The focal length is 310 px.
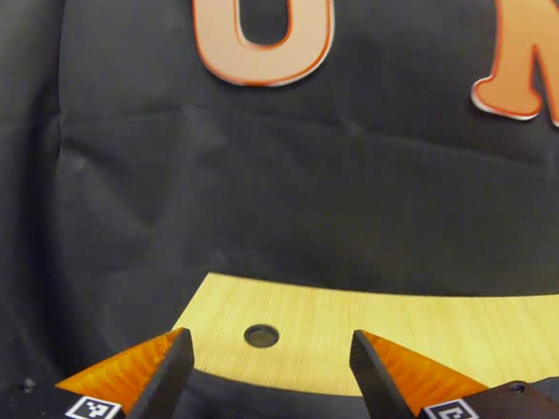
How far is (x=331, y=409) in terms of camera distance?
330mm

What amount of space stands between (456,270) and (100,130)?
750 mm

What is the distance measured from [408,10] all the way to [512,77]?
0.189 m

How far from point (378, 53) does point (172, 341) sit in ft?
1.446

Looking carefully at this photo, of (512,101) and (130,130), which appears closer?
(512,101)

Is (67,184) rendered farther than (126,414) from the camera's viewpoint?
Yes

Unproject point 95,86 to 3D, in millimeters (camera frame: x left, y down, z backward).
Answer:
(343, -264, -456)

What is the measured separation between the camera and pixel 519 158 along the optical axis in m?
0.372

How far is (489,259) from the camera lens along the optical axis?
47.7 centimetres

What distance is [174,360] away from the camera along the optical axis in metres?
0.114

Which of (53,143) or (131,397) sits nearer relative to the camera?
(131,397)

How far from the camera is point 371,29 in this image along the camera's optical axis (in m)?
0.348

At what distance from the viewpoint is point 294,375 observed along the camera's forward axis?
1.302 feet

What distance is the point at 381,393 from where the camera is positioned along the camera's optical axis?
98mm

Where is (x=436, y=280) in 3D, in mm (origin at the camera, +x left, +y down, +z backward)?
(-310, 157, -530)

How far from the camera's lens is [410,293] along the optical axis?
0.560 m

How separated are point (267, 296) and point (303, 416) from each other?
0.285 meters

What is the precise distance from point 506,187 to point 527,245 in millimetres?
158

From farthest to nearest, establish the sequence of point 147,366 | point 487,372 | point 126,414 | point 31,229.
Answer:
point 31,229 → point 487,372 → point 147,366 → point 126,414

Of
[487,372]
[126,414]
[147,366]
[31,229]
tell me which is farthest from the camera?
[31,229]

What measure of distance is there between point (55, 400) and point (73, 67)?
2.029 feet

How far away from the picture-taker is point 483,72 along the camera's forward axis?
12.94 inches

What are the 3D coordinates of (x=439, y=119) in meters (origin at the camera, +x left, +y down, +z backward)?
(-0.235, -0.150, -0.387)
